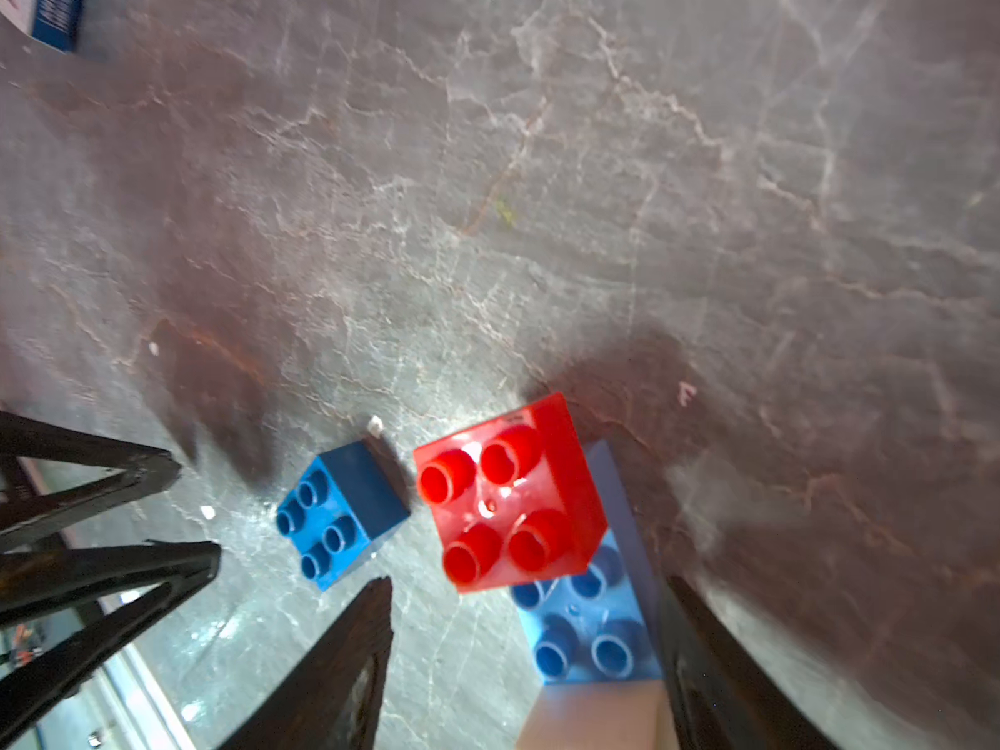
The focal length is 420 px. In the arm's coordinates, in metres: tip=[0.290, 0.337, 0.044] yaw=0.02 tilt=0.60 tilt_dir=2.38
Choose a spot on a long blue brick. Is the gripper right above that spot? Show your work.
Long blue brick: pixel (588, 624)
Spot straight below the gripper: (540, 585)
Error right in the image ≈ 0.012 m
Error up in the image ≈ -0.007 m
Image right, in the arm's axes = (cos(yaw), sin(yaw)) = (cos(0.02), sin(0.02)) = (1.000, 0.020)
Image up, in the arm's axes = (-sin(yaw), cos(yaw)) = (-0.020, 1.000)
Move = error right × image right + error up × image up = 0.012 × (1.000, 0.020) + (-0.007) × (-0.020, 1.000) = (0.012, -0.007) m
Goal = tip + move = (0.290, 0.337) + (0.012, -0.007) = (0.302, 0.330) m
Distance to move = √(0.012² + (-0.007)²) = 0.014 m
Lined up (within 0.02 m)? 0.014 < 0.02, so yes
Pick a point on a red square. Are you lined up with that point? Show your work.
Red square: pixel (509, 494)
Spot straight below the gripper: (540, 585)
Error right in the image ≈ -0.001 m
Error up in the image ≈ 0.025 m
Image right, in the arm's axes = (cos(yaw), sin(yaw)) = (cos(0.02), sin(0.02)) = (1.000, 0.020)
Image up, in the arm's axes = (-sin(yaw), cos(yaw)) = (-0.020, 1.000)
Move = error right × image right + error up × image up = -0.001 × (1.000, 0.020) + 0.025 × (-0.020, 1.000) = (-0.002, 0.025) m
Goal = tip + move = (0.290, 0.337) + (-0.002, 0.025) = (0.288, 0.362) m
Distance to move = √((-0.002)² + 0.025²) = 0.025 m
Lined up (within 0.02 m)? 0.025 ≥ 0.02, so no
